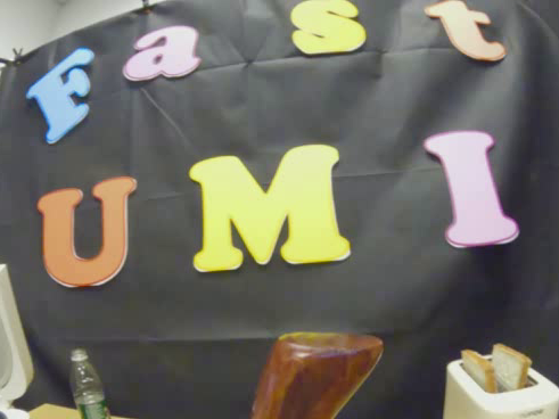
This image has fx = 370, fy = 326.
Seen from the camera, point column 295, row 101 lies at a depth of 36.3 inches.
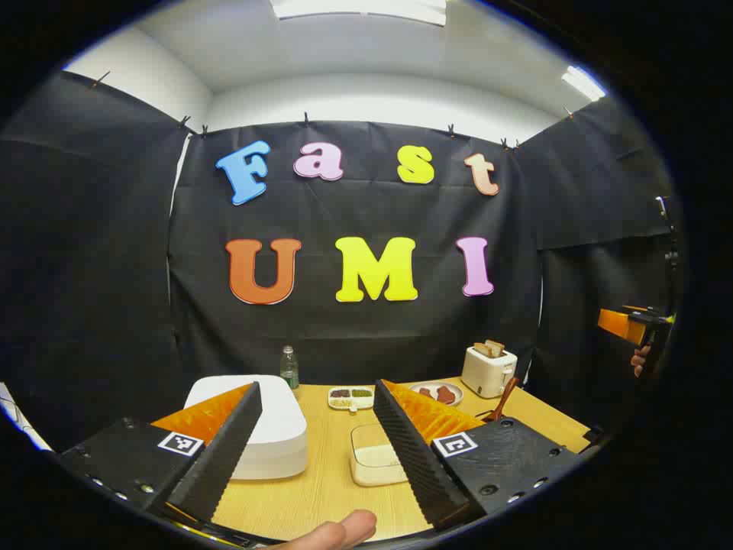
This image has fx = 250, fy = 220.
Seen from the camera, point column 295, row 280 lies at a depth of 37.0 inches.
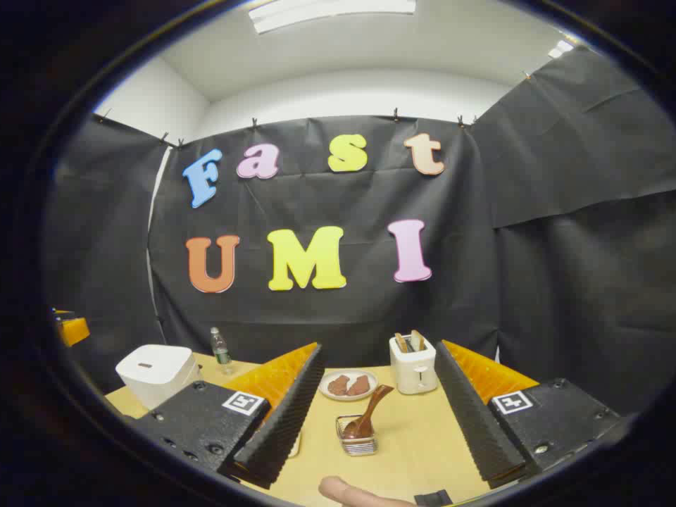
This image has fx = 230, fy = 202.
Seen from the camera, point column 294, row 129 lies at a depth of 42.7 inches.
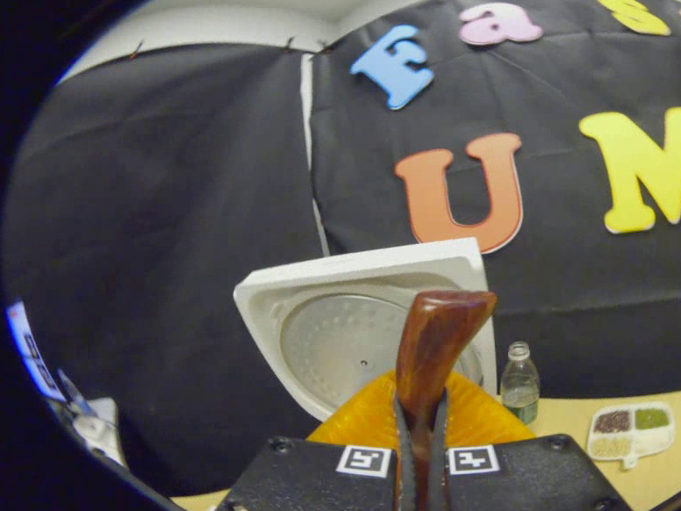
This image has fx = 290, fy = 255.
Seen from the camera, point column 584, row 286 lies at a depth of 17.5 inches.
